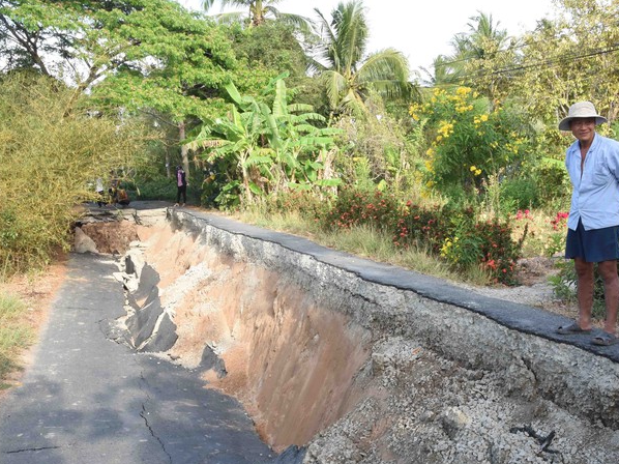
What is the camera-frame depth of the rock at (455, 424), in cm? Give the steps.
Edge pixels: (443, 430), (463, 411)
Real span parallel to the image plane ≈ 19.1 cm
Span in the image = √((463 − 443)² + (430 − 411)²) = 28 px
Focal length ≈ 660 px
Distance = focal length × real span ÷ span in the image = 660 × 19.1 ÷ 28 = 450.2 cm
